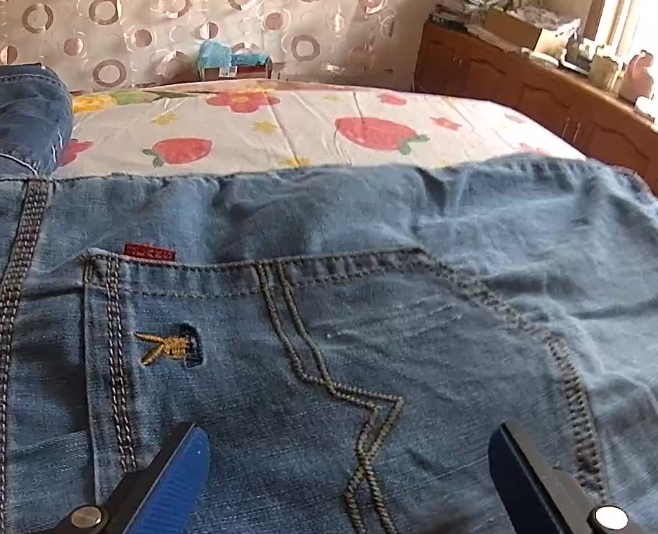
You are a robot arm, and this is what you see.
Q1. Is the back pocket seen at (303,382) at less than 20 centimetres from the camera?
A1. yes

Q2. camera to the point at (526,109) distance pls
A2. That's 151.2 centimetres.

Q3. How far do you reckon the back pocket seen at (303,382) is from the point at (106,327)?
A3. It comes to 6.8 centimetres.

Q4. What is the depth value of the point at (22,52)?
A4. 139.7 centimetres from the camera.

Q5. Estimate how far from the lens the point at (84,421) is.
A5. Approximately 10.7 centimetres.

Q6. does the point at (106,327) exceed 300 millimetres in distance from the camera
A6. no

